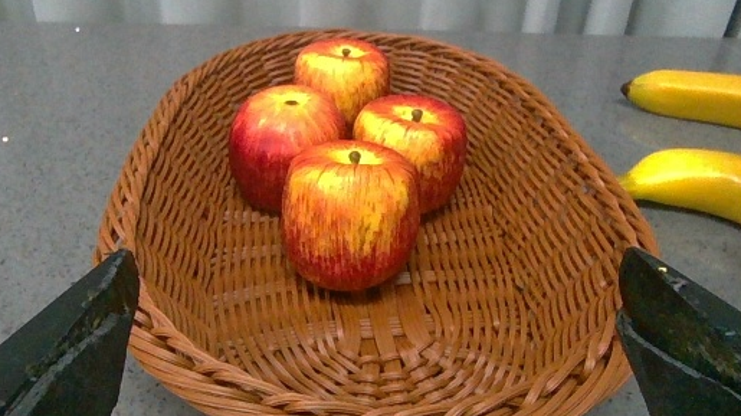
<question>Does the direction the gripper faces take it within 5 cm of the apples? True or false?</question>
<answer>false</answer>
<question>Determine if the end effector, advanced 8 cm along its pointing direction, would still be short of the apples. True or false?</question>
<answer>true</answer>
